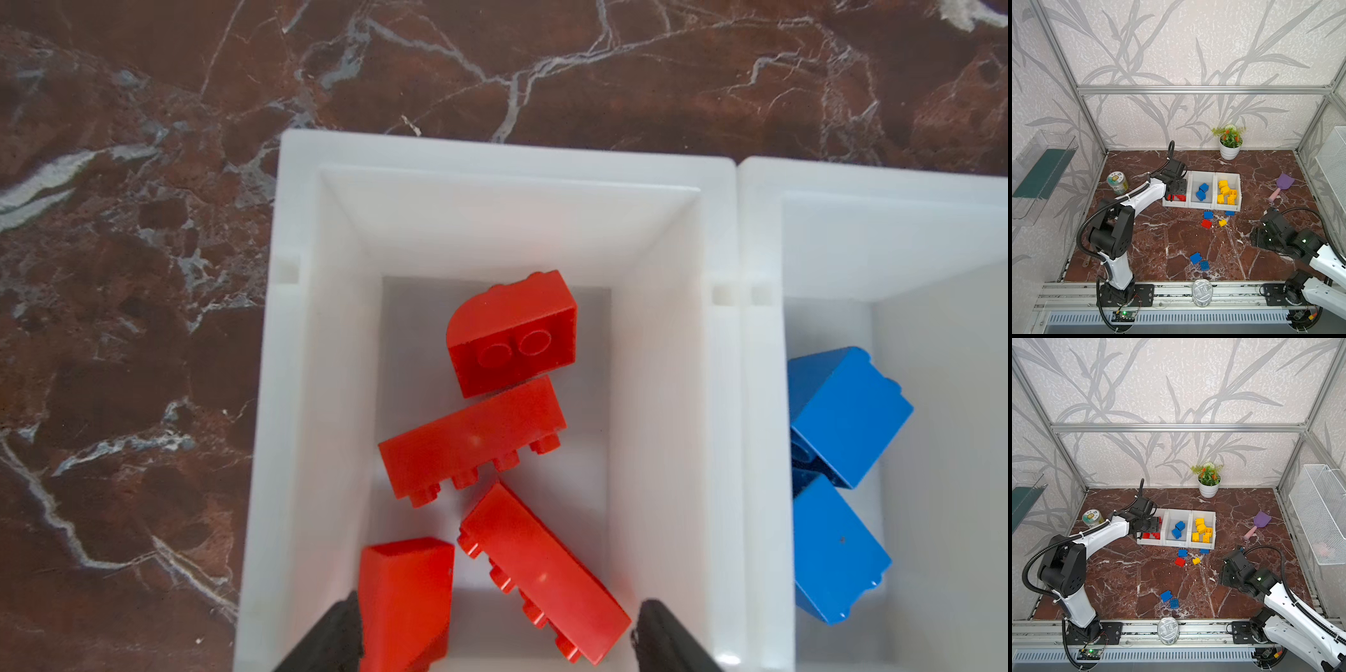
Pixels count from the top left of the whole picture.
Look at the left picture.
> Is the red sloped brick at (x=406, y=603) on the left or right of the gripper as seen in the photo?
left
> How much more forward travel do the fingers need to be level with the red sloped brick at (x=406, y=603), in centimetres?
3.8
